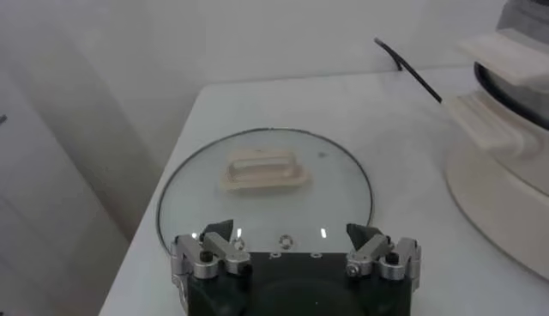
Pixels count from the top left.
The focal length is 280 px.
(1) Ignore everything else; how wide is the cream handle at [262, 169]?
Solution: 4.5 cm.
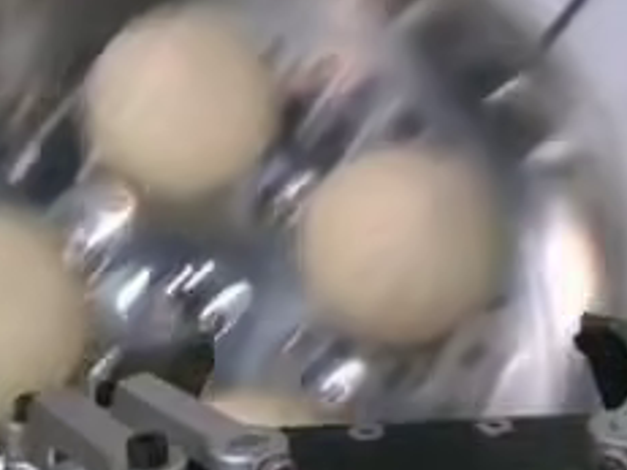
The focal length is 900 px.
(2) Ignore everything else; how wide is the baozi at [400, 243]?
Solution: 7.0 cm.
